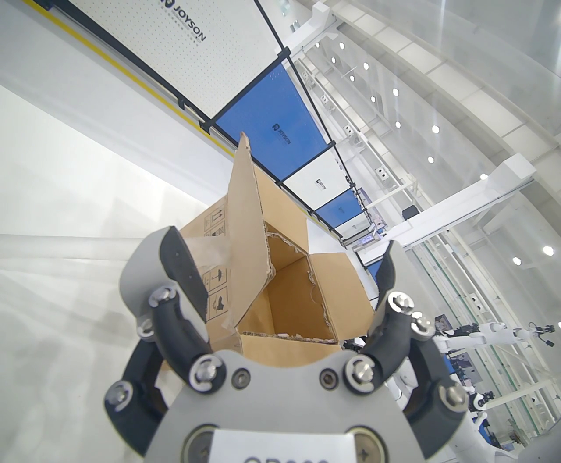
- what is distance between pixel [431, 262] and the box at [283, 286]
Round it. Reply in plain English.
- The vector from pixel [431, 262] to the box at [283, 286] has a length of 7.9 m.
- Judging from the image, how far is pixel [406, 160] from pixel [371, 94]? Round it. Reply in plain English.
- A straight line from pixel [406, 160] to pixel [371, 94] would be 2.6 m long.
- Give me the direct distance from pixel [168, 101] to pixel [165, 375]. Round it. Reply in plain English.
- The real-world distance between pixel [168, 101] and pixel [165, 375] is approximately 2.3 m.
- What is the distance between the camera and pixel [503, 311]? Round it. Reply in plain English.
- Relative to the camera, pixel [503, 311] sits at a depth of 5.5 m.
- Give the depth of the box at [283, 286] relative to the camera. Round it. Reply in plain English.
- Seen from the camera, the box at [283, 286] lies at a depth of 0.6 m.
- Work out how far pixel [168, 101] is from the camera's viewpoint. Round it. Reply in plain English.
- Judging by eye, pixel [168, 101] is 1.9 m from the camera.
- Is pixel [293, 140] set back farther from the camera than pixel [371, 94]? Reply YES or NO.
- NO
- What's the distance to pixel [406, 160] from the camera position? Round it. Reply in plain English.
- The distance from the camera to pixel [406, 160] is 7.0 m.
